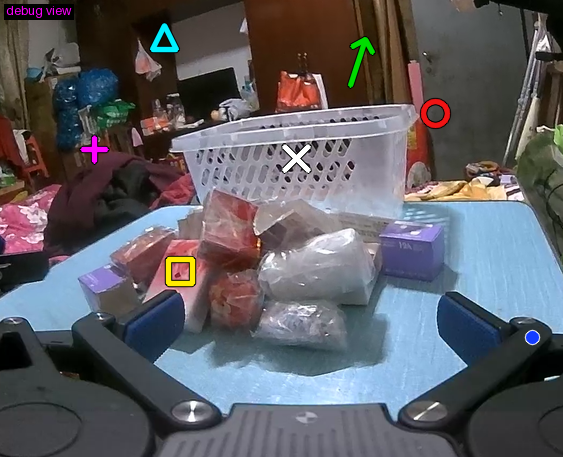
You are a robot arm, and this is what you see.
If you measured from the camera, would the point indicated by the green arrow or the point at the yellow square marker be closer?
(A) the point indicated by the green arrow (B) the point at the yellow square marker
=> B
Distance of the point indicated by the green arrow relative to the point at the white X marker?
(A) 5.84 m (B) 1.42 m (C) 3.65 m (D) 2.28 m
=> D
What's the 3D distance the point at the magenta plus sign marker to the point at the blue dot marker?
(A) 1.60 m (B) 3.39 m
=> B
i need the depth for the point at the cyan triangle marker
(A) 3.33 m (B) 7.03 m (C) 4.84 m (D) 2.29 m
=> A
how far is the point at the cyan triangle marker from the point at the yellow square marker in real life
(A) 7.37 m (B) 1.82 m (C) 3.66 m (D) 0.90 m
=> C
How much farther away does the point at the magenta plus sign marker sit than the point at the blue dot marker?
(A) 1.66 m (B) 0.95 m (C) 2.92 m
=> C
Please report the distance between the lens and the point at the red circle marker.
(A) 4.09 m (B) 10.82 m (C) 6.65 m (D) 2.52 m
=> D
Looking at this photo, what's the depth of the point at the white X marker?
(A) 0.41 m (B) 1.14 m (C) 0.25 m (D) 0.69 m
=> A
